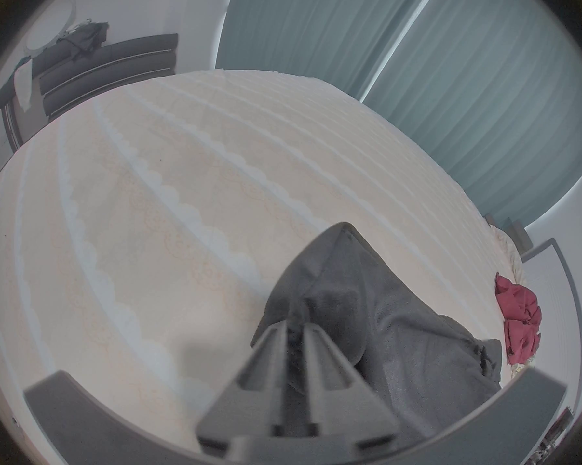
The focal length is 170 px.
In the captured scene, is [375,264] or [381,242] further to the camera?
[381,242]

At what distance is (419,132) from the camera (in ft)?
3.015

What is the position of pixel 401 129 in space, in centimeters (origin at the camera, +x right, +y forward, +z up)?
(80.4, 98.4, 76.2)

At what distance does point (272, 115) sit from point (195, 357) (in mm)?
328

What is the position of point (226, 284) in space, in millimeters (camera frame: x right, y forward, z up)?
(-41, 99, -32)

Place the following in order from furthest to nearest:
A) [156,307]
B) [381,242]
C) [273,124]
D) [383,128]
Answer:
[383,128], [273,124], [381,242], [156,307]

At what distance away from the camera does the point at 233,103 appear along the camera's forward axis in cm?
24.5

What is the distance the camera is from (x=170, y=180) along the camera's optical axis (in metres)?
0.125

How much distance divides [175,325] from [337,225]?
0.148 meters

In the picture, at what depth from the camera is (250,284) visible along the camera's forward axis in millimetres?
104

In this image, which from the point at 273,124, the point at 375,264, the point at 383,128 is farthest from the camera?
the point at 383,128

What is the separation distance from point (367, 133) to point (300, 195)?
389mm

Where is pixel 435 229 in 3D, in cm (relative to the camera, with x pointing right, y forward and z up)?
(26.2, 24.6, 0.8)

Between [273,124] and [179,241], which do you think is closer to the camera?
[179,241]

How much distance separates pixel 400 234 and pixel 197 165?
0.243m

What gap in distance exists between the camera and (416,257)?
0.179m

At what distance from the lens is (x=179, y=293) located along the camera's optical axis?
0.282ft

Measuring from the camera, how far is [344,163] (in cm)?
23.6

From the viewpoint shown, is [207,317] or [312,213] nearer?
[207,317]

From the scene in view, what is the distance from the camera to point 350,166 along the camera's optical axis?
0.239m

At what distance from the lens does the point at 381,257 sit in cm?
15.3

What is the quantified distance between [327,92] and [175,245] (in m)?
0.810

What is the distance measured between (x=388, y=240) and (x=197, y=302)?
0.627 ft
